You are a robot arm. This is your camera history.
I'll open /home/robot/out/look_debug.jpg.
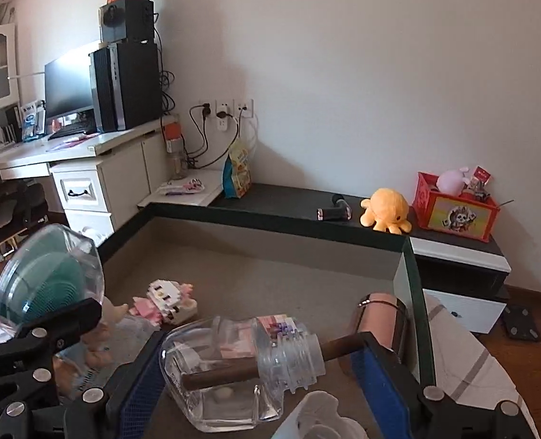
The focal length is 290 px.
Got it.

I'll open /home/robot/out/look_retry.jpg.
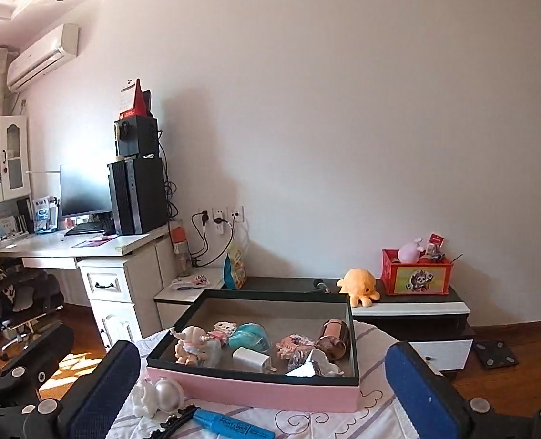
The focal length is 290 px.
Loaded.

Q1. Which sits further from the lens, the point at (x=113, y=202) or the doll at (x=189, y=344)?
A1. the point at (x=113, y=202)

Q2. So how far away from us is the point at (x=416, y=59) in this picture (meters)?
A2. 1.262 m

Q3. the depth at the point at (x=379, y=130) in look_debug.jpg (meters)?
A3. 1.119 m

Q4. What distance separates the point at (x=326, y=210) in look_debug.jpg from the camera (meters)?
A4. 1.036 m

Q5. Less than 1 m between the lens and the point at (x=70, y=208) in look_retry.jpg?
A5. no

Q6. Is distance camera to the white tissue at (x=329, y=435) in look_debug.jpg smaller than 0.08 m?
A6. no

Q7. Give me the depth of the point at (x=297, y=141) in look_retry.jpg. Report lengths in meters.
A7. 1.449 m

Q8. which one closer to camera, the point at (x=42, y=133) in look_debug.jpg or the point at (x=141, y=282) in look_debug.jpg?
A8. the point at (x=141, y=282) in look_debug.jpg

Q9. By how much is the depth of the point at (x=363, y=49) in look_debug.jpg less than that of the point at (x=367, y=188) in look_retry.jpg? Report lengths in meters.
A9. 0.434 m

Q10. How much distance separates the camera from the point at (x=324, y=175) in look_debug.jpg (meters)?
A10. 1.265 m

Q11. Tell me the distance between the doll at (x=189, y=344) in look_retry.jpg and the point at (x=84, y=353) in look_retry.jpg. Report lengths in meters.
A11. 1.647 m

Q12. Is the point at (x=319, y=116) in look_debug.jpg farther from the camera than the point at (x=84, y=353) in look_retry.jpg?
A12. no

